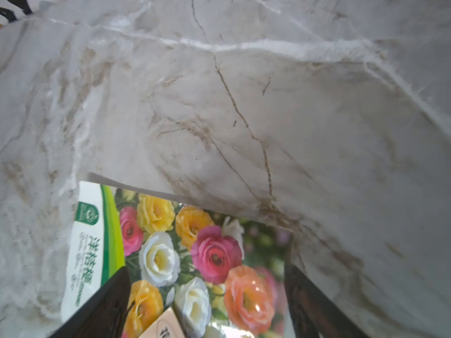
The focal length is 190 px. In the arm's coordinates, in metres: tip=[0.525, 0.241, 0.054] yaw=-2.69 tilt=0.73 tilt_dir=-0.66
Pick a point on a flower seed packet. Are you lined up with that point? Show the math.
Flower seed packet: at (205, 259)
Where the gripper would land if lowered vertically: (225, 260)
Error right in the image ≈ -0.014 m
Error up in the image ≈ -0.001 m
Image right, in the arm's axes = (cos(yaw), sin(yaw)) = (cos(-2.69), sin(-2.69)) = (-0.900, -0.436)
Image up, in the arm's axes = (-sin(yaw), cos(yaw)) = (0.436, -0.900)
Move = error right * image right + error up * image up = -0.014 * (-0.900, -0.436) + (-0.001) * (0.436, -0.900) = (0.012, 0.007) m
Target = tip + move = (0.525, 0.241) + (0.012, 0.007) = (0.537, 0.248) m
Distance to move = sqrt(0.012^2 + 0.007^2) = 0.014 m
Lined up (within 0.02 m)? 0.014 < 0.02, so yes
